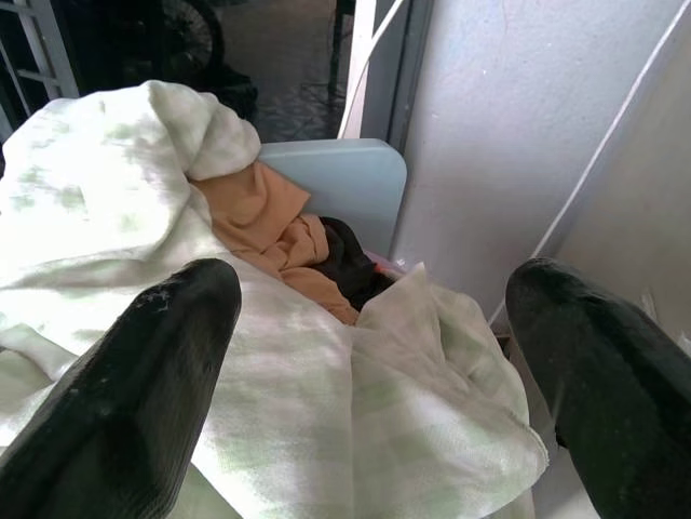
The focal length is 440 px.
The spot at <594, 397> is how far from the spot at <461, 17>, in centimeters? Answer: 71.4
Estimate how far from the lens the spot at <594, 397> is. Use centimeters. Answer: 7.0
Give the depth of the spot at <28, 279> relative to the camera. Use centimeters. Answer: 20.1
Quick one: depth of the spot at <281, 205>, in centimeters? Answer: 35.8
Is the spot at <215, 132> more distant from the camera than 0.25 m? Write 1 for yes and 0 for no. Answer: 1
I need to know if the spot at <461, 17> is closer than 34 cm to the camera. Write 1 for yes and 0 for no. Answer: 0
